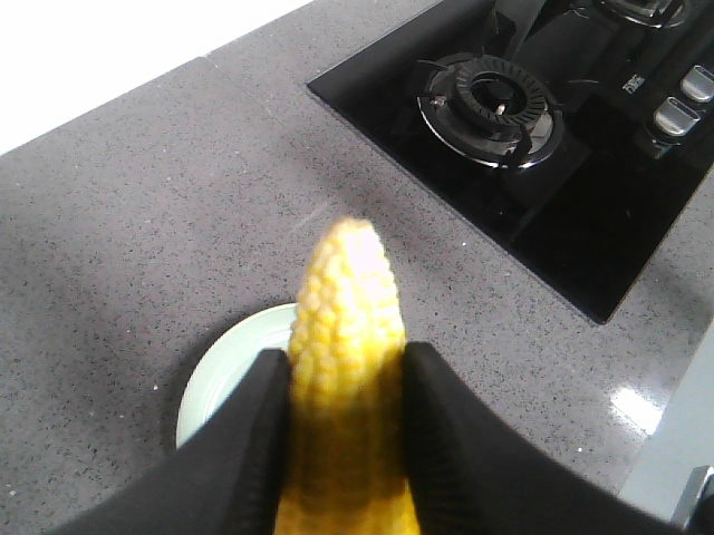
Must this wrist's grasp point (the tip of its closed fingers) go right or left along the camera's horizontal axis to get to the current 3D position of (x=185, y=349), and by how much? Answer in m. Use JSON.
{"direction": "left", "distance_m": 0.134}

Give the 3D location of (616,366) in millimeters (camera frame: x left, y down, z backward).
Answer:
(-253, 116, -520)

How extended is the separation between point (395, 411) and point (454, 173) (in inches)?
20.68

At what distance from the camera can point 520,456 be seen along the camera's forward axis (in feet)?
0.250

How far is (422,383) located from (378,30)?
0.702m

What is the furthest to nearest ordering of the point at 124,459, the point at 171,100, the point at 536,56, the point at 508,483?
1. the point at 536,56
2. the point at 171,100
3. the point at 124,459
4. the point at 508,483

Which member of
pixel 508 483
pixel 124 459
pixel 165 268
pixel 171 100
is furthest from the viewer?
pixel 171 100

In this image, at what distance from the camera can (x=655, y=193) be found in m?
0.639

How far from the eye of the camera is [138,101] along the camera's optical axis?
0.600 metres

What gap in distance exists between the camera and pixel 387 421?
10.5cm

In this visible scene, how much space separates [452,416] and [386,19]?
2.425 feet

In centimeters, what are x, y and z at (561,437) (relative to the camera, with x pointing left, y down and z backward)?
(-18.4, 16.7, -47.5)

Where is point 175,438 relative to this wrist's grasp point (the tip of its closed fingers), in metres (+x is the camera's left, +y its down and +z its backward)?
(0.127, 0.115, -0.290)

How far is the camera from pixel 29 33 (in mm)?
482

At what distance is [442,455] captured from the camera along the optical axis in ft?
0.282

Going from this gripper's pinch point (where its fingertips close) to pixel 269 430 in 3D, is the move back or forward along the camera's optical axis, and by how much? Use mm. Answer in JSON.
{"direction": "back", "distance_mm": 32}

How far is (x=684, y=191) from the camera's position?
651 mm

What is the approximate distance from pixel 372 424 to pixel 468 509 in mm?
34

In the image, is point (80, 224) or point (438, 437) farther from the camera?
point (80, 224)

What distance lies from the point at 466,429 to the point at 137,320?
1.420 feet

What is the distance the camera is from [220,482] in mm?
69

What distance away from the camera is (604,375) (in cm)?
51.3

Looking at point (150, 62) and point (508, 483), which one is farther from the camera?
point (150, 62)

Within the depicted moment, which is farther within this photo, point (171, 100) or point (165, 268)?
point (171, 100)

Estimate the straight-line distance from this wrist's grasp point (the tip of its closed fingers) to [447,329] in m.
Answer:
0.405

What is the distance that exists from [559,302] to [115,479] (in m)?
0.420

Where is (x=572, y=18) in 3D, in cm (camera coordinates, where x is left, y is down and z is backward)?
(-33.2, -33.0, -81.5)
